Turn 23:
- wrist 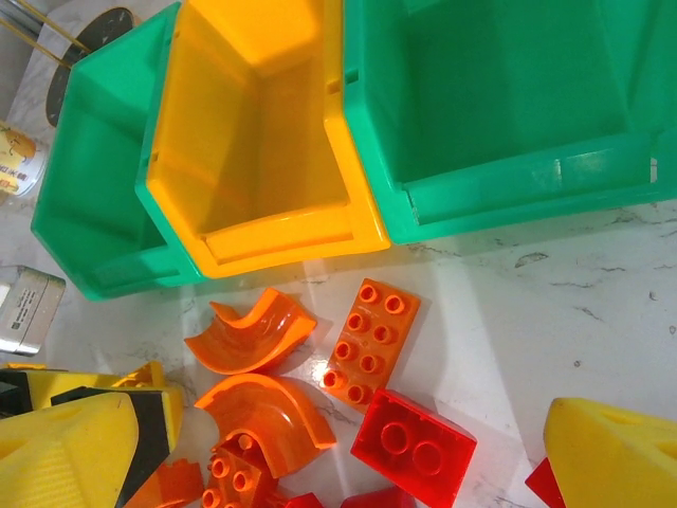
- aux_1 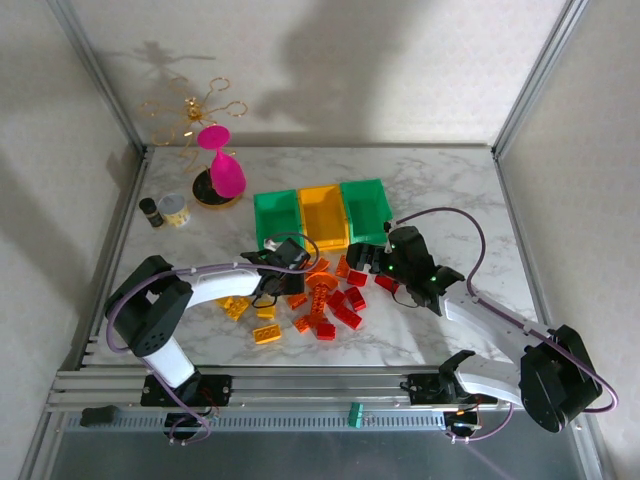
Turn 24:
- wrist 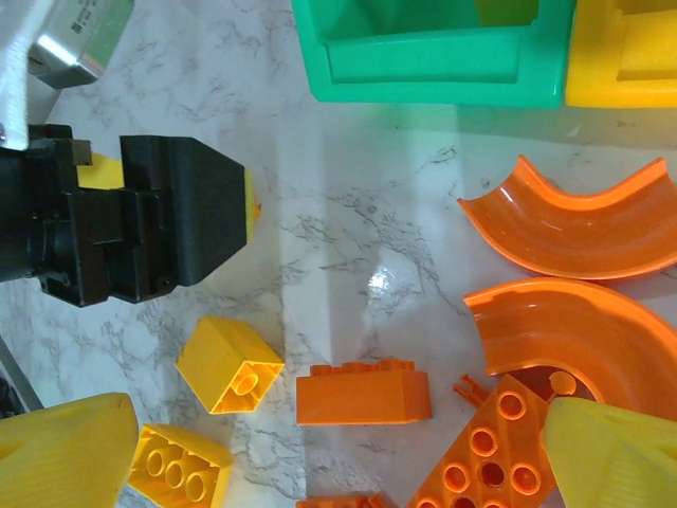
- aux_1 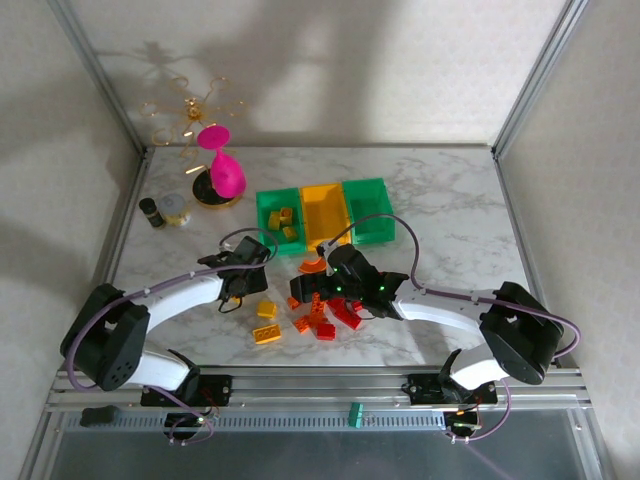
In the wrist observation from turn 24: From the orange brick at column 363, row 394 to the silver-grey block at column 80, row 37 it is 0.173 m.
